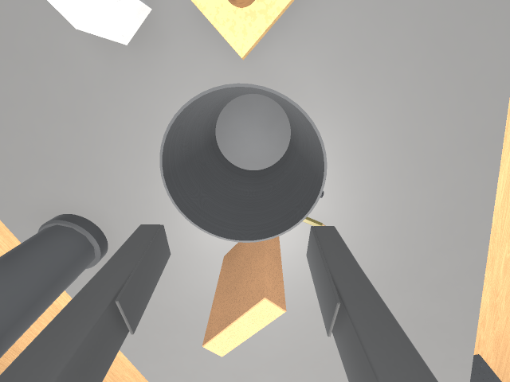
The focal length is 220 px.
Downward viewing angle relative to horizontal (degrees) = 65 deg
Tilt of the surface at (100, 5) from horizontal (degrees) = 90 deg
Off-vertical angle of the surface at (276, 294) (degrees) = 0 deg
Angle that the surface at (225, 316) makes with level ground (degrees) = 90 deg
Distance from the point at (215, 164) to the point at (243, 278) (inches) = 5 inches
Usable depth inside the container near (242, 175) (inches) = 5 inches
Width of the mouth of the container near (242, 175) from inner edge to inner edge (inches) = 4 inches
